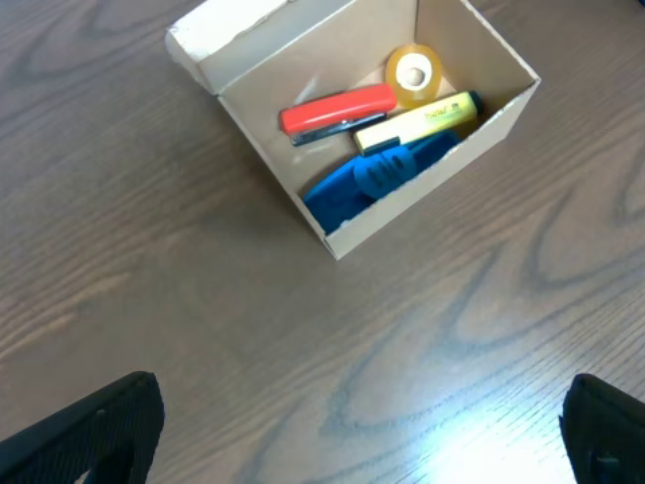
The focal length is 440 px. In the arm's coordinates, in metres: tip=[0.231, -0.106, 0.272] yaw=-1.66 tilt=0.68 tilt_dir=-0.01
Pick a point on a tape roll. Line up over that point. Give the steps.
Tape roll: at (413, 73)
Spot straight below the gripper: (375, 356)
Error right in the image ≈ 0.035 m
Error up in the image ≈ 0.254 m
Image right, in the arm's axes = (cos(yaw), sin(yaw)) = (cos(-1.66), sin(-1.66)) = (-0.089, -0.996)
Image up, in the arm's axes = (-sin(yaw), cos(yaw)) = (0.996, -0.089)
Move = error right × image right + error up × image up = 0.035 × (-0.089, -0.996) + 0.254 × (0.996, -0.089) = (0.250, -0.057) m
Target = tip + move = (0.231, -0.106) + (0.250, -0.057) = (0.481, -0.163) m
Length of the move = √(0.250² + (-0.057)²) = 0.256 m
Lined up already (within 0.02 m)? 0.256 ≥ 0.02, so no
